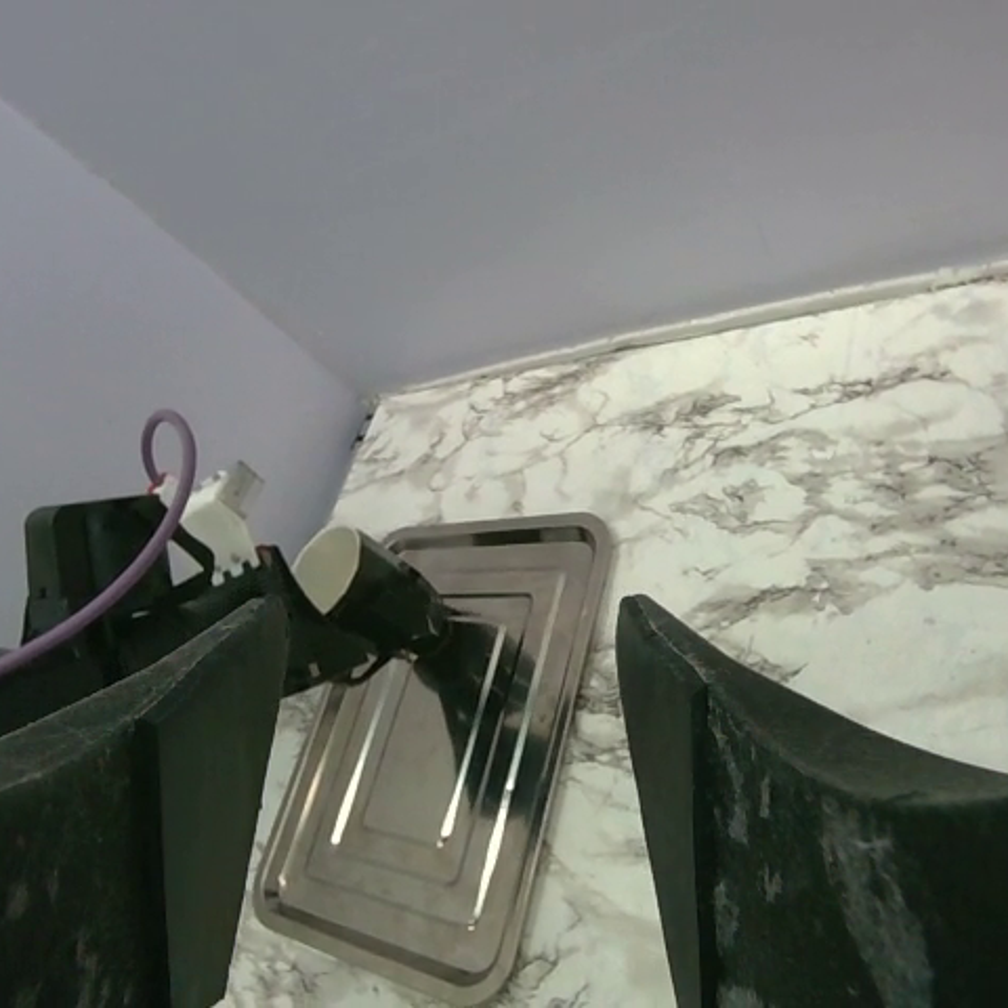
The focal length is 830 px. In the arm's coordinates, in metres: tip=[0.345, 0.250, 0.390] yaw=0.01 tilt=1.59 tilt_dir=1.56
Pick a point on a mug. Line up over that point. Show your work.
Mug: at (358, 582)
Where the gripper would land: (936, 988)
Gap right in the image ≈ -0.264 m
Gap up in the image ≈ 0.270 m
Image right, in the arm's axes = (cos(yaw), sin(yaw)) = (cos(0.01), sin(0.01)) = (1.000, 0.010)
Image up, in the arm's axes = (-sin(yaw), cos(yaw)) = (-0.010, 1.000)
Move = gap right · image right + gap up · image up = -0.264 · (1.000, 0.010) + 0.270 · (-0.010, 1.000) = (-0.267, 0.267) m
Goal = tip + move = (0.345, 0.250) + (-0.267, 0.267) = (0.078, 0.517) m
Length of the move = √((-0.267)² + 0.267²) = 0.378 m
Already lined up (within 0.02 m)? 0.378 ≥ 0.02, so no
